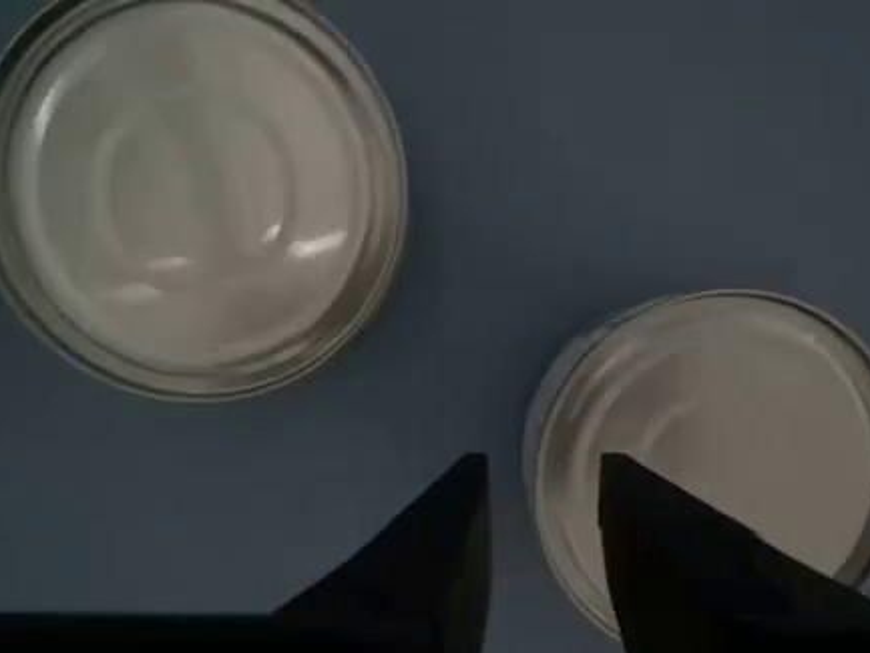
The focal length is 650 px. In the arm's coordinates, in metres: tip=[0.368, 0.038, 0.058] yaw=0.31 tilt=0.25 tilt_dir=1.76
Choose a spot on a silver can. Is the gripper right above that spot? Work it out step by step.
Silver can: at (187, 197)
Going straight down, the gripper lands at: (516, 411)
Error right in the image ≈ -0.070 m
Error up in the image ≈ 0.050 m
Image right, in the arm's axes = (cos(yaw), sin(yaw)) = (cos(0.31), sin(0.31)) = (0.952, 0.305)
Image up, in the arm's axes = (-sin(yaw), cos(yaw)) = (-0.305, 0.952)
Move = error right × image right + error up × image up = -0.070 × (0.952, 0.305) + 0.050 × (-0.305, 0.952) = (-0.082, 0.026) m
Goal = tip + move = (0.368, 0.038) + (-0.082, 0.026) = (0.286, 0.064) m
Length of the move = √((-0.082)² + 0.026²) = 0.086 m
Lined up (within 0.02 m)? 0.086 ≥ 0.02, so no
